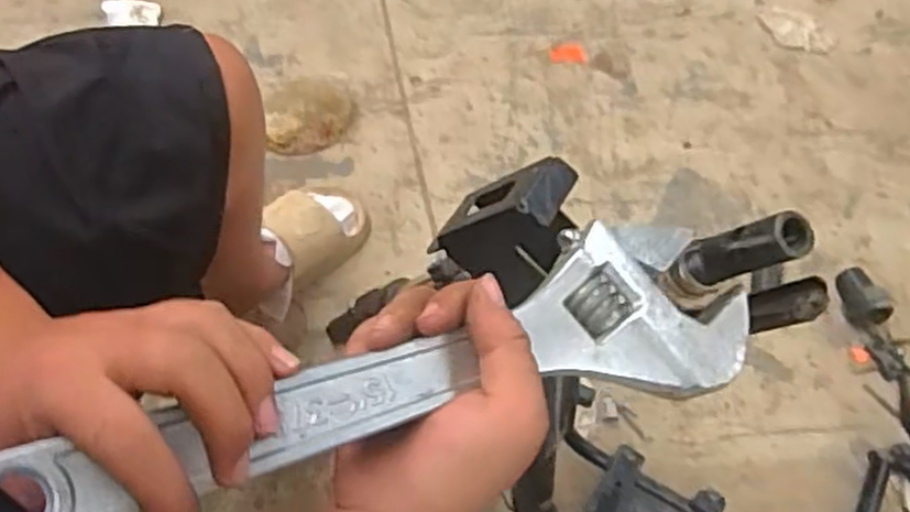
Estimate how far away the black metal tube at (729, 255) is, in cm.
41.7
